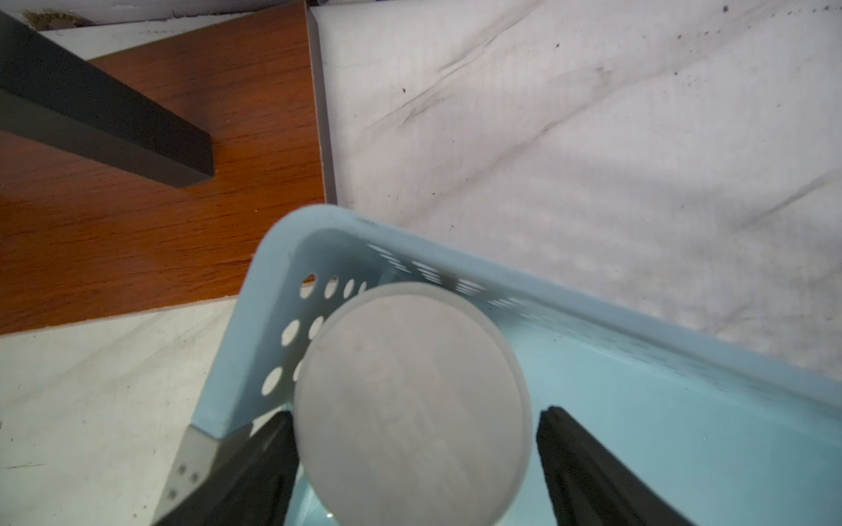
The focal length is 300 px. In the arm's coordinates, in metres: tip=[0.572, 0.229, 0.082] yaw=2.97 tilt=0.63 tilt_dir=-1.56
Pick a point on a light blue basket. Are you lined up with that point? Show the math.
Light blue basket: pixel (720, 422)
Where the gripper would land if lowered vertically: (418, 425)
Error right in the image ≈ 0.131 m
Error up in the image ≈ -0.012 m
Image right, in the arm's axes = (cos(yaw), sin(yaw)) = (cos(2.97), sin(2.97)) = (-0.985, 0.171)
Image up, in the arm's axes = (-sin(yaw), cos(yaw)) = (-0.171, -0.985)
Move = error right * image right + error up * image up = 0.131 * (-0.985, 0.171) + (-0.012) * (-0.171, -0.985) = (-0.127, 0.034) m
Goal = tip + move = (0.572, 0.229) + (-0.127, 0.034) = (0.445, 0.263) m
Length of the move = sqrt((-0.127)^2 + 0.034^2) = 0.131 m
Lined up (within 0.02 m)? 0.131 >= 0.02, so no
